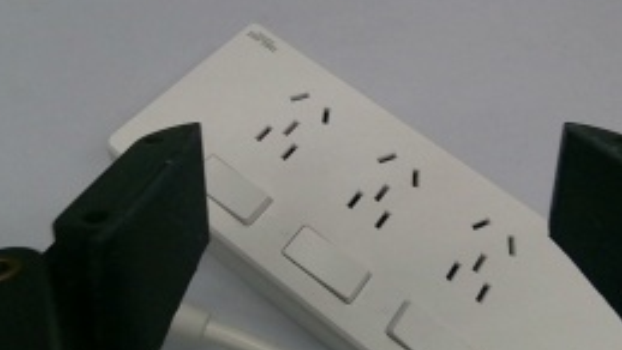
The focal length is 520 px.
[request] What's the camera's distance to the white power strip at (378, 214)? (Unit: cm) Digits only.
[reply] 19.4
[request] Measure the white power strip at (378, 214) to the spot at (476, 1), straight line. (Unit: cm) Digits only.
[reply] 16.5
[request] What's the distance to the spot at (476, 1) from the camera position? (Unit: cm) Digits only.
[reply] 29.0
